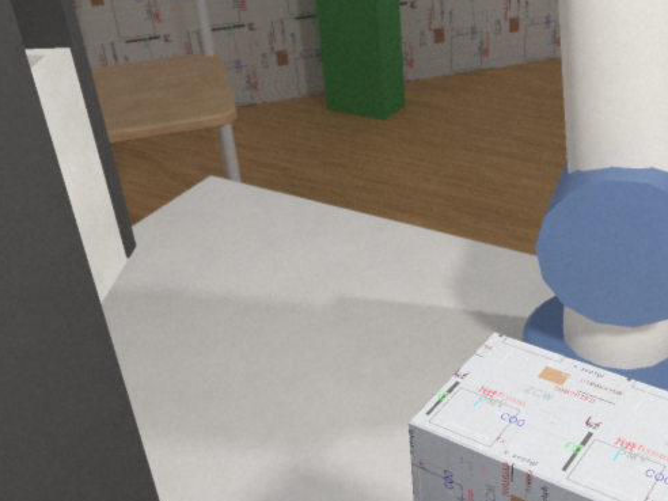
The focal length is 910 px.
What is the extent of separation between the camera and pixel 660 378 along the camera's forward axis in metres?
0.590

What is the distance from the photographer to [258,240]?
0.863m

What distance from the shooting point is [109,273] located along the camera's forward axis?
47.8 cm

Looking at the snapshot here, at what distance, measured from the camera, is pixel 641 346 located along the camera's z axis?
0.592 meters

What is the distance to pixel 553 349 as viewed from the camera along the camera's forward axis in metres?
0.627

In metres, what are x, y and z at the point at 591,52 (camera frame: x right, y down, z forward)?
(0.142, -0.109, 0.506)

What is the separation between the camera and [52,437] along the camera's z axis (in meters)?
0.356

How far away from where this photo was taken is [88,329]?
0.391 m

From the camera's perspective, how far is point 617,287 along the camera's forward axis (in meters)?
0.552

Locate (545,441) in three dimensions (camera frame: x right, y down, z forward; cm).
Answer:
(6.8, 6.2, 28.8)

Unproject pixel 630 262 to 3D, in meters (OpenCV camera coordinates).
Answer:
(0.178, 0.007, 0.540)

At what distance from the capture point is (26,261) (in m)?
0.341
